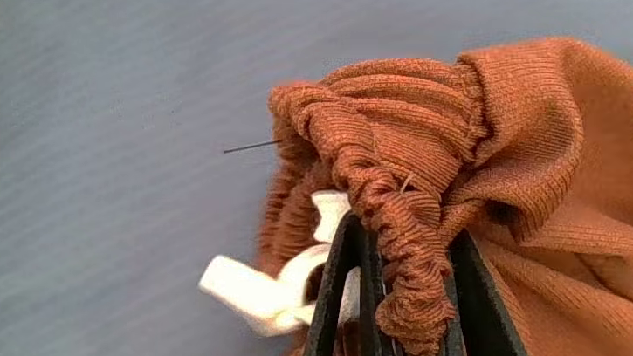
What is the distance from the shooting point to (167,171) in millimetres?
257

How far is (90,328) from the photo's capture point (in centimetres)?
23.9

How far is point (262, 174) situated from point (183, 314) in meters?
0.07

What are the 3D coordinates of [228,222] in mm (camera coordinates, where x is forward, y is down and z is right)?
(247, 20, -37)

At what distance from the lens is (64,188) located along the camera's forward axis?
25.8cm

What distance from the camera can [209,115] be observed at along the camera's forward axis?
0.27m

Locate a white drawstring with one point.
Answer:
(263,289)

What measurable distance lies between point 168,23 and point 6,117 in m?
0.09

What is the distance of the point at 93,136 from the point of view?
26.4cm

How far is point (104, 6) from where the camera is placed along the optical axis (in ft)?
0.93

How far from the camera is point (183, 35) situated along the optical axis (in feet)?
0.92

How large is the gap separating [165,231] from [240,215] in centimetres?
3.3

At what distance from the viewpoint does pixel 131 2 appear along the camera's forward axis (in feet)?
0.94

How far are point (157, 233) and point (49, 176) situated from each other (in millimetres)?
57

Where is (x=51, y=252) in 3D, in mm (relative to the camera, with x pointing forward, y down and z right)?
(251, 33, -114)
